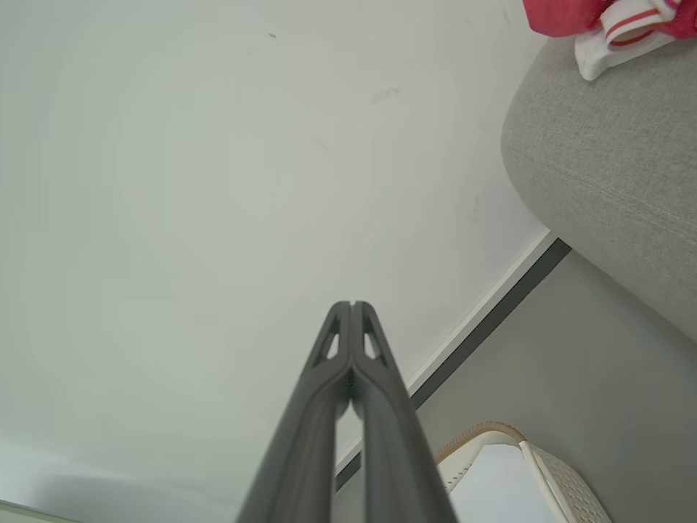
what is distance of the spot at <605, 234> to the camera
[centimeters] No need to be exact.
About 27 centimeters.

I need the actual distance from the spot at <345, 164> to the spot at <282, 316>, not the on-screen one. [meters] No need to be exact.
About 0.30 meters.

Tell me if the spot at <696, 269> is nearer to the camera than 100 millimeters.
No.

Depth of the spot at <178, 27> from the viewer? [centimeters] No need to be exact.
About 47 centimeters.

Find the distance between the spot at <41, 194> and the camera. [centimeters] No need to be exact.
About 54 centimeters.

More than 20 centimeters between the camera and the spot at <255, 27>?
Yes.

